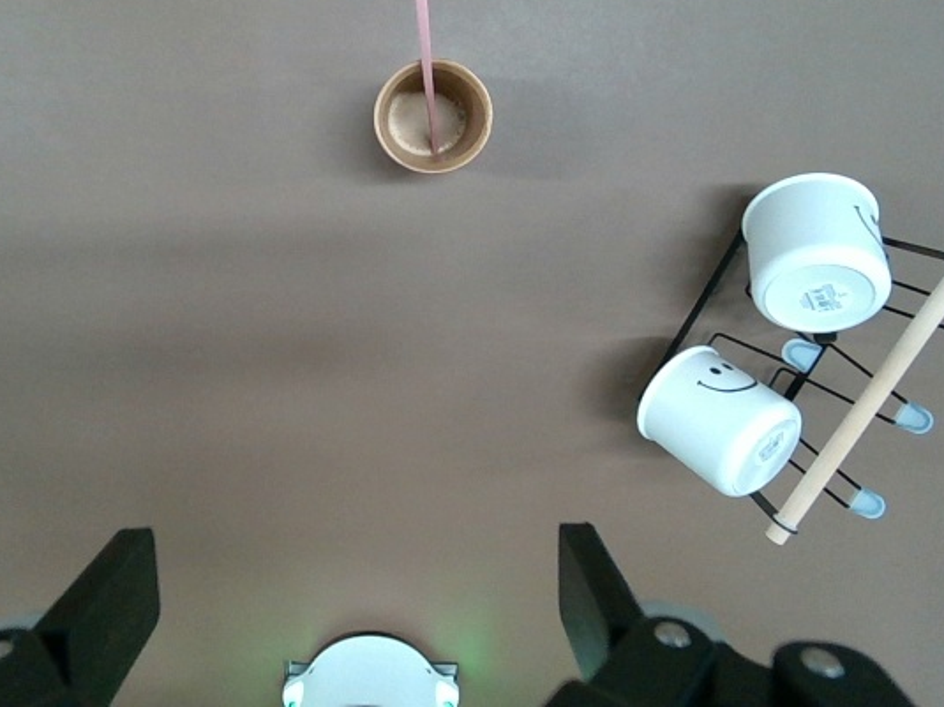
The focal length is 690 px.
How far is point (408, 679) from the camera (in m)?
0.691
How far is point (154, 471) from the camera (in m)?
0.683
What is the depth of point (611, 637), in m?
0.113
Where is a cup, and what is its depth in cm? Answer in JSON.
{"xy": [706, 411], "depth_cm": 51.3}
